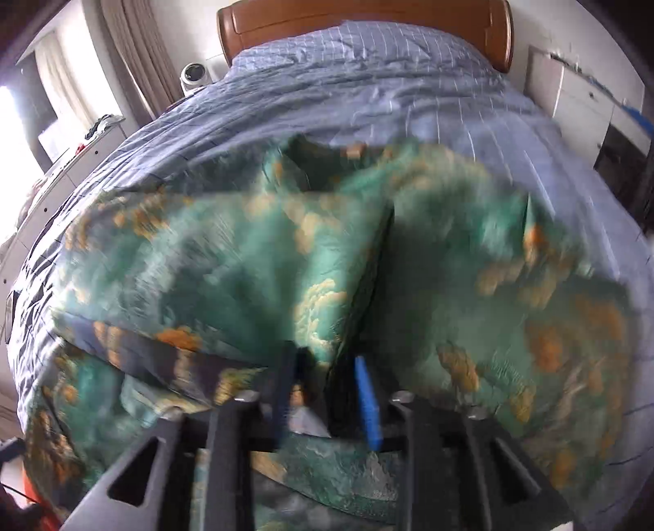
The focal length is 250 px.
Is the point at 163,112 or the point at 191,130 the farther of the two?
the point at 163,112

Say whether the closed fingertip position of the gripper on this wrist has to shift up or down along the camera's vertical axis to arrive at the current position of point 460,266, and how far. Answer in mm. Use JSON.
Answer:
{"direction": "up", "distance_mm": 46}

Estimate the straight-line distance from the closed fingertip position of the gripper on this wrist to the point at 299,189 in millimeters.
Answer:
140

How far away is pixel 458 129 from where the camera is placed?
0.974 feet

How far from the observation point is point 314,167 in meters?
0.223

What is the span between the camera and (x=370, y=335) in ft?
0.407

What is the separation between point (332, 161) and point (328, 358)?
20.3cm

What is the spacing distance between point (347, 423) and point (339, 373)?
0.025 m

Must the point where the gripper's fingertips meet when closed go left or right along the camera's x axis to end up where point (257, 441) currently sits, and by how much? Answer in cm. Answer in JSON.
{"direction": "left", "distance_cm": 2.1}

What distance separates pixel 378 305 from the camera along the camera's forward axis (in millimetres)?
133

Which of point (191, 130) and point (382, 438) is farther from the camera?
point (191, 130)

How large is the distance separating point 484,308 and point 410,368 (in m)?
0.052

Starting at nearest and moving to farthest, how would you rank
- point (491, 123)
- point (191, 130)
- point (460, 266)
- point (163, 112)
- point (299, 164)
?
point (460, 266) → point (299, 164) → point (491, 123) → point (191, 130) → point (163, 112)

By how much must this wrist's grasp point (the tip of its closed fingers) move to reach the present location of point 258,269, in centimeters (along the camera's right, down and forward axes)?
(-3.8, -4.3, 1.2)

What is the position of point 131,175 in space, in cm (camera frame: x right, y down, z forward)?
(-39.1, -21.9, 36.8)

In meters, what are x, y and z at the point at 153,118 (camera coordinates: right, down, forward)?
(-1.430, -1.383, 1.421)

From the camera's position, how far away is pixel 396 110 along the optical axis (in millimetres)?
357

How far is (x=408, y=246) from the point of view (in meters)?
0.155

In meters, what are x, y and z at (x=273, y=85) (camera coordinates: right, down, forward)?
(-0.156, -0.625, 0.605)

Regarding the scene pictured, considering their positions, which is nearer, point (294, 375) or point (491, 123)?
point (294, 375)

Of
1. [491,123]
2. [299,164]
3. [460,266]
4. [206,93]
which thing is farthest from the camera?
[206,93]

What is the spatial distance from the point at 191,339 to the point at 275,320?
2.29 inches

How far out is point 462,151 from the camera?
0.839 feet

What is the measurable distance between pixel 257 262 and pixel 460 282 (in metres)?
0.118

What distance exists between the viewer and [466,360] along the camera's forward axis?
0.101m

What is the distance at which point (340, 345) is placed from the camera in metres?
0.108

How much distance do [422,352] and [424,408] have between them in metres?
0.045
